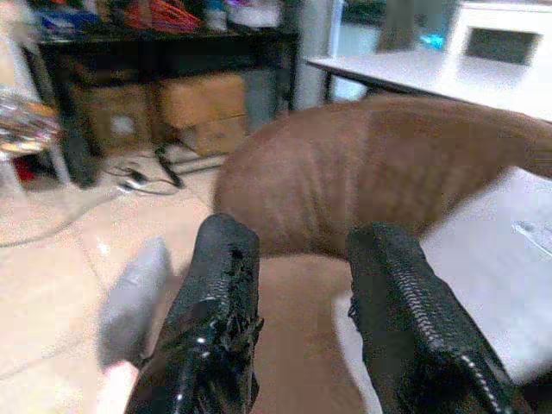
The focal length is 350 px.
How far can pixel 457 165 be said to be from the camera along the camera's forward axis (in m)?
0.666

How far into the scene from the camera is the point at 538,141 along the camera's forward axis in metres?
0.612

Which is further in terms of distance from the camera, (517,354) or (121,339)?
(121,339)

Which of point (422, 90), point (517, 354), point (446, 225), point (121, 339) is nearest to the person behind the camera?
point (517, 354)

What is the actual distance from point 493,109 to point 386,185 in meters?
0.254

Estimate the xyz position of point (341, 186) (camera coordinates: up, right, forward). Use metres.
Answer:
(0.038, 0.138, 0.781)

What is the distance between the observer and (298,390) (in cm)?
53.2

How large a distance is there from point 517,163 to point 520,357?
345mm

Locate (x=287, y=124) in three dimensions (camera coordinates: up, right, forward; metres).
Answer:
(0.180, 0.020, 0.798)

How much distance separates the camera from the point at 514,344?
1.352ft

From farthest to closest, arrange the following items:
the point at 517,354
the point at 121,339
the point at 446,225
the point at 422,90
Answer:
the point at 422,90
the point at 121,339
the point at 446,225
the point at 517,354

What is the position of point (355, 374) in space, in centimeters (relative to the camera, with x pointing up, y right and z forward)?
(-24.9, 11.2, 51.5)

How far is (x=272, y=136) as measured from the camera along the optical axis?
783mm

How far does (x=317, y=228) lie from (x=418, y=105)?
13.69 inches

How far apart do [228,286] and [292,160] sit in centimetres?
71.9

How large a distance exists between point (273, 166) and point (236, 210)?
0.126 meters

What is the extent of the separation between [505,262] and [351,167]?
0.385 m

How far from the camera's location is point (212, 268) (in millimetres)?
71

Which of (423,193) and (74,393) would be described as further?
(74,393)

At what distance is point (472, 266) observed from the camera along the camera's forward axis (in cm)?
46.9

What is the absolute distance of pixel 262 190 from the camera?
0.770m

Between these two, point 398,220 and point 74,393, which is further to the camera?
point 74,393

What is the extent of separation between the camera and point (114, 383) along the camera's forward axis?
1.938 ft
